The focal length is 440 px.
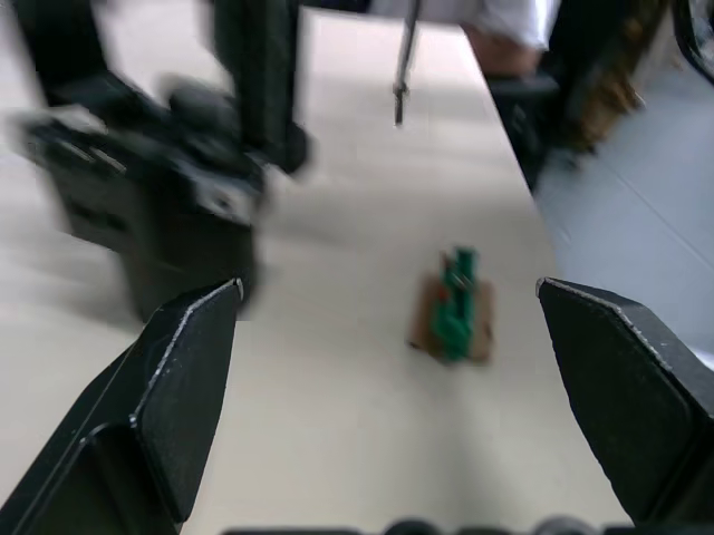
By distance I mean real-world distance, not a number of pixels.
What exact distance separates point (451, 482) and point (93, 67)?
158mm

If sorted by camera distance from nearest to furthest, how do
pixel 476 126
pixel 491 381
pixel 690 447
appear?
1. pixel 690 447
2. pixel 491 381
3. pixel 476 126

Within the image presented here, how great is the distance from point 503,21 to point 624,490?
970 millimetres

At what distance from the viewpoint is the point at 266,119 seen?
0.111 m

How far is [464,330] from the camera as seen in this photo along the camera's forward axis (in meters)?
0.148

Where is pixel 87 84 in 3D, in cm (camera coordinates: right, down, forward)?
(-7.9, -5.2, 13.1)

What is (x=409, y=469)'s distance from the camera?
0.383 feet

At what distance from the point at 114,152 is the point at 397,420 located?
11.0cm

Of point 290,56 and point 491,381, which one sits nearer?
point 290,56

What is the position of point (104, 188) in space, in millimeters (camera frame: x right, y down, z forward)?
(-68, -19, 121)

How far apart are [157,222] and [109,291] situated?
0.053 metres

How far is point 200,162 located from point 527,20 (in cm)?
93.8

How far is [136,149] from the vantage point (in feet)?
0.395

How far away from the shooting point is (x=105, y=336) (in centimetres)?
14.4

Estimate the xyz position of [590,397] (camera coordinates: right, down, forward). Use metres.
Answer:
(0.044, 0.026, 0.079)

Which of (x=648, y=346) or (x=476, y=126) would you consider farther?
(x=476, y=126)

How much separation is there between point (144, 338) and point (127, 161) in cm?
6.8

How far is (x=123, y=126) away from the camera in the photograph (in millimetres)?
128

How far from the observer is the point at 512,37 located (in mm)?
875

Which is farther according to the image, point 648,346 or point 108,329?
point 108,329

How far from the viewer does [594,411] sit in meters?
0.078

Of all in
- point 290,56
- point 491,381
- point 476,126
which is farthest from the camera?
point 476,126

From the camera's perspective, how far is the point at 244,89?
10.6 centimetres
